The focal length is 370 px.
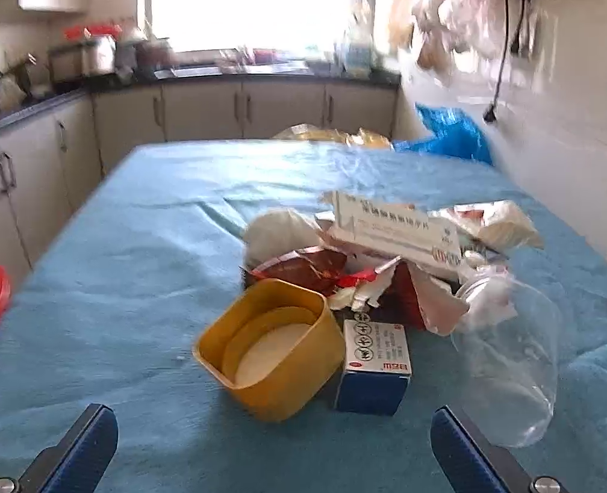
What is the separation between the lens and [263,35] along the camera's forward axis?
1.944 metres

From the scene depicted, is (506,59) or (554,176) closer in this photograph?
(554,176)

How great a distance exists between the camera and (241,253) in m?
0.319

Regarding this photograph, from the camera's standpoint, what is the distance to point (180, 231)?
34.6 cm

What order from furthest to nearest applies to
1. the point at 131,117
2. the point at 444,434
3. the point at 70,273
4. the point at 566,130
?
1. the point at 131,117
2. the point at 566,130
3. the point at 70,273
4. the point at 444,434

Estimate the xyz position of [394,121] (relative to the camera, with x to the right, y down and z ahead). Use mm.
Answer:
(438, -610, 1677)

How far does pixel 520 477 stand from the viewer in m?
0.062

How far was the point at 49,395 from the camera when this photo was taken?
16.4 centimetres

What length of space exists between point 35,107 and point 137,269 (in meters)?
1.242

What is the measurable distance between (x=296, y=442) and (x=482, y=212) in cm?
25.0

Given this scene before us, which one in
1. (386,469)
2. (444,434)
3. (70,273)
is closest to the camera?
(444,434)

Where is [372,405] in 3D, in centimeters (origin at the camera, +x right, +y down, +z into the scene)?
(3.7, 8.2, 17.7)

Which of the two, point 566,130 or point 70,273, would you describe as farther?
point 566,130

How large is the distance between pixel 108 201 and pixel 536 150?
846 millimetres

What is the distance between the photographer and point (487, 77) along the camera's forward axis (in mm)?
883

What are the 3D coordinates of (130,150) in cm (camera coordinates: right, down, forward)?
(-82.8, -49.5, 162.5)

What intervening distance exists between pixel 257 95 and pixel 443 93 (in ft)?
2.682

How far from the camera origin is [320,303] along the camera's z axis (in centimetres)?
18.0

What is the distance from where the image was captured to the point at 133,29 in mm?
1704

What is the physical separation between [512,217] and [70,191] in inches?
62.63

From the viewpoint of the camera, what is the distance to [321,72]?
5.442 ft

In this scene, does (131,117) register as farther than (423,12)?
Yes

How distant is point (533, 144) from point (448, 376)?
75.2 cm
